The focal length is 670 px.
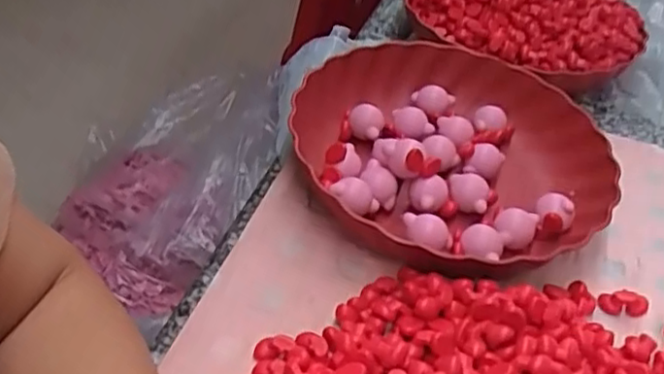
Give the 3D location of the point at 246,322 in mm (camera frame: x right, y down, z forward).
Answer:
(-55, 86, 426)

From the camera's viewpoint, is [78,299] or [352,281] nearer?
[78,299]

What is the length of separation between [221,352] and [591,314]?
245 millimetres

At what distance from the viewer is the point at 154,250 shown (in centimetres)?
113.6

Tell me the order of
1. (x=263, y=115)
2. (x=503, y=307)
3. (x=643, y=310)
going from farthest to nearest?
1. (x=263, y=115)
2. (x=643, y=310)
3. (x=503, y=307)

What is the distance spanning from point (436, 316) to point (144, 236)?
845mm

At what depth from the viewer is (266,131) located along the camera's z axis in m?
1.301

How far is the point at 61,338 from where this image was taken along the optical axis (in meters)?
0.334

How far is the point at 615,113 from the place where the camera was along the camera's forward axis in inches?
25.03

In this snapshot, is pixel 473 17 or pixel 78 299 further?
pixel 473 17

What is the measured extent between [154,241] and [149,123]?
342 mm

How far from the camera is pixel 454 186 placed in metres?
0.517

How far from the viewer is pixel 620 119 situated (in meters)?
0.628

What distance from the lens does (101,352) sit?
333 millimetres

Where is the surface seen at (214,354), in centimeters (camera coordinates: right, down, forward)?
(-7.1, 10.1, 40.7)

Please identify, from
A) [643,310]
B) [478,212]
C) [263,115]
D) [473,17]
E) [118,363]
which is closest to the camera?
[118,363]

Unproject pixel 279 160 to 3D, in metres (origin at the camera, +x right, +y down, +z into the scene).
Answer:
(-0.043, -0.021, 0.540)

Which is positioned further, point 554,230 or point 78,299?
point 554,230

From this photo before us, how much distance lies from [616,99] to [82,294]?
519mm

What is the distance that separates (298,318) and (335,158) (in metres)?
0.130

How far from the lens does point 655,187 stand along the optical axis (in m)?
0.564

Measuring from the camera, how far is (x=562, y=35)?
2.014 ft

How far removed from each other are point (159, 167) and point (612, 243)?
1028 millimetres
